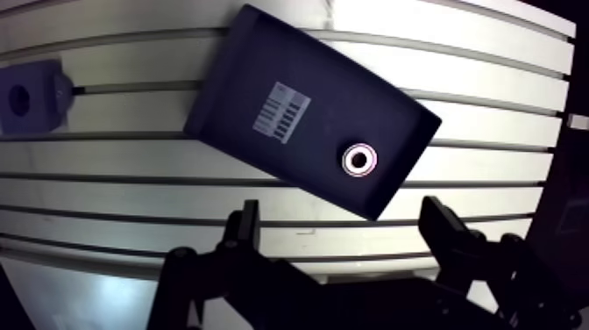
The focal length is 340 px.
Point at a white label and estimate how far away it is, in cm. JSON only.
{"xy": [287, 102], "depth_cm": 30.7}
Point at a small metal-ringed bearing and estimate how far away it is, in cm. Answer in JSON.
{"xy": [358, 158], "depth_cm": 32.8}
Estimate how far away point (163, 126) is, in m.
0.318
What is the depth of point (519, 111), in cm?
32.3
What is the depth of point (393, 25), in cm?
28.7
